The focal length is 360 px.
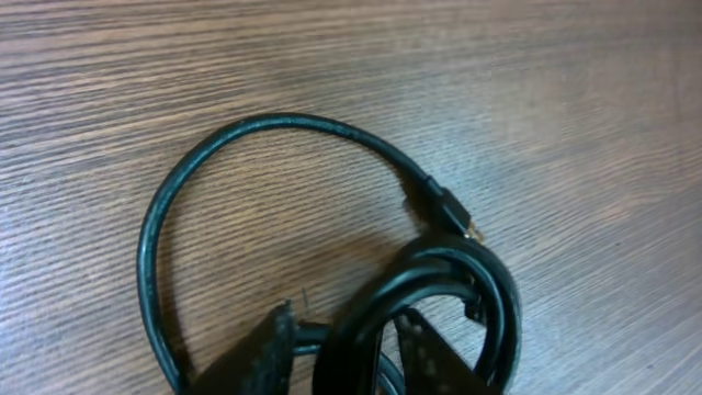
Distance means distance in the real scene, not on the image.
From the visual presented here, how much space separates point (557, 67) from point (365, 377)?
19.1cm

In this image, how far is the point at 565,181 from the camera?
7.88 inches

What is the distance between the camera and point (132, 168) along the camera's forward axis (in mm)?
115

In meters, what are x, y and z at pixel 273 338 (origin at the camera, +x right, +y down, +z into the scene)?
(-0.016, 0.029, 0.073)

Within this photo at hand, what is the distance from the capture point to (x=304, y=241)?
13.9cm

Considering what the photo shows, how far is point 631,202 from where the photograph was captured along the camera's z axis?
8.89 inches

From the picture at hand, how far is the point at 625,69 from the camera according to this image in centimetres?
22.2

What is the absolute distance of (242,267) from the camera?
5.11 inches

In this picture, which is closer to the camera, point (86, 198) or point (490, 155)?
point (86, 198)

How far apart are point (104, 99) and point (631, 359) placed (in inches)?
12.40

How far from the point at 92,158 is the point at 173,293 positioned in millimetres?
51

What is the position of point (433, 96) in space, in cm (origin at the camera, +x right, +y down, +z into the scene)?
(3.8, -4.7, 16.3)

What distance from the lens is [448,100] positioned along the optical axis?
0.17m

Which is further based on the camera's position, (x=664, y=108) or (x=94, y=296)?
(x=664, y=108)

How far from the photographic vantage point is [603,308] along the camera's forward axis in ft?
0.71

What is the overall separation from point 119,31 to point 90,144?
0.124 ft

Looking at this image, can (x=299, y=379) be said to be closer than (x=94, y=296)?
No
